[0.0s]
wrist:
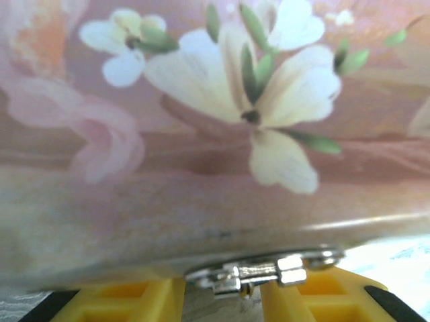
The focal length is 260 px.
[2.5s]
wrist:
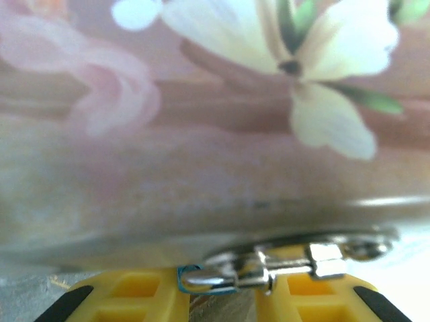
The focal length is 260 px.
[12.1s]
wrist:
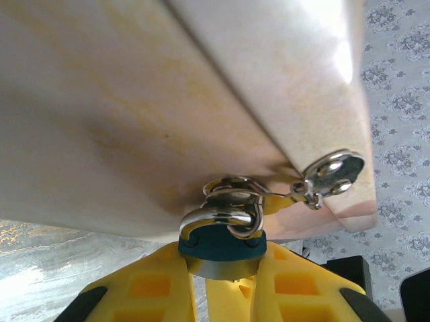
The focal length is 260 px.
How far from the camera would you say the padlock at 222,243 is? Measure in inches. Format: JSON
{"answer_in": 2.9}

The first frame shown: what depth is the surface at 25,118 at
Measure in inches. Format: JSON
{"answer_in": 1.4}

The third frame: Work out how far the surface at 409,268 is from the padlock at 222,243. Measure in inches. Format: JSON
{"answer_in": 26.2}

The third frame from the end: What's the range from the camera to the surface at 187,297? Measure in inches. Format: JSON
{"answer_in": 4.0}

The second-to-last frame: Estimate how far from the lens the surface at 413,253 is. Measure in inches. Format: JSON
{"answer_in": 4.3}

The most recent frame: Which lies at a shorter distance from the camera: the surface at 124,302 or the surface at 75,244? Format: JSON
{"answer": "surface at 124,302"}

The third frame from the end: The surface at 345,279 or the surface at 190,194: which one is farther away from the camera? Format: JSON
{"answer": "surface at 345,279"}

